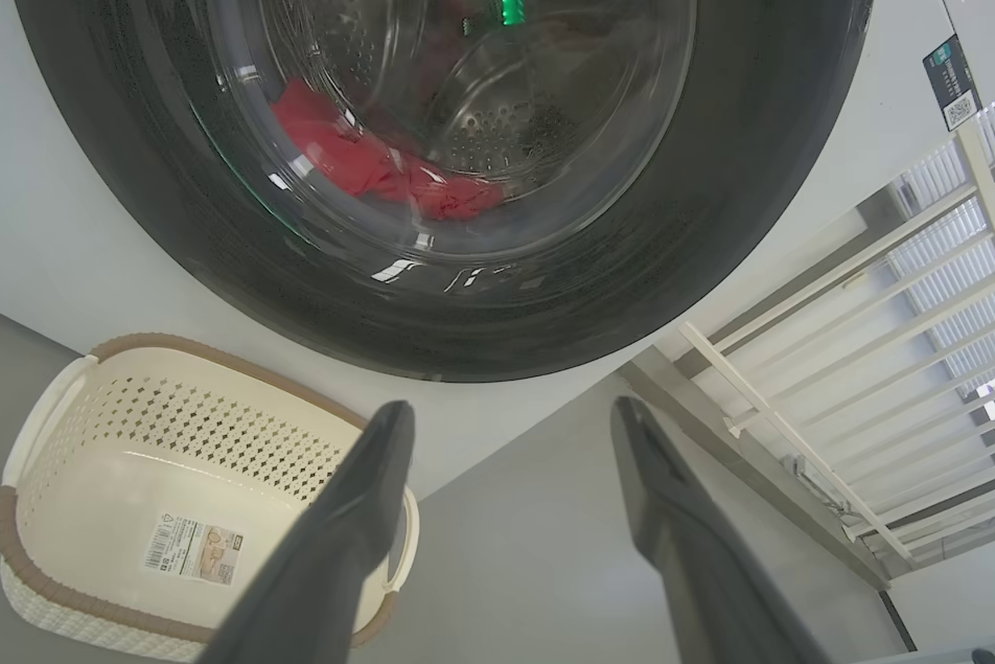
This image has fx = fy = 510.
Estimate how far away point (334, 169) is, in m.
0.394
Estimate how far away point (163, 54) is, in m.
0.299
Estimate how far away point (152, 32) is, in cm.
29.1
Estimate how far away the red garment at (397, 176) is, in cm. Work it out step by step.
Real size ≈ 16.9 cm
Endpoints: (272, 108), (473, 217)
Size in pixels = √((473 − 272)² + (217 − 108)²) = 229 px
Depth = focal length × real size / size in pixels = 510 × 16.9 / 229 = 37.6 cm
